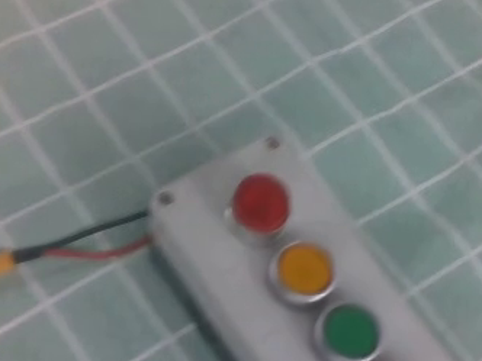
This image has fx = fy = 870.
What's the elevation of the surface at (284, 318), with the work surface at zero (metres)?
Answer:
Its height is 0.069m.
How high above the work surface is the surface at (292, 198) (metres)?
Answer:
Its height is 0.068m.
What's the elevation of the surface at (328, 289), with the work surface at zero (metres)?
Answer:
Its height is 0.078m.
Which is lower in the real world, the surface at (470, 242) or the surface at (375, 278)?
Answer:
The surface at (470, 242) is lower.
